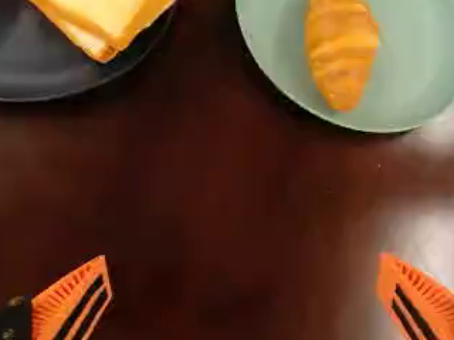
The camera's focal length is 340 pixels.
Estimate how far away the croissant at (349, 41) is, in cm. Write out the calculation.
True size ~ 6.4 cm
Edge pixels: (305, 41), (378, 41)
Apparent size = 378 - 305 = 73 px
Depth = focal length * true size / apparent size = 340 * 6.4 / 73 = 29.8 cm
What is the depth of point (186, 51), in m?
0.311
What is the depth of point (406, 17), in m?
0.353
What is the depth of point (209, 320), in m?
0.263
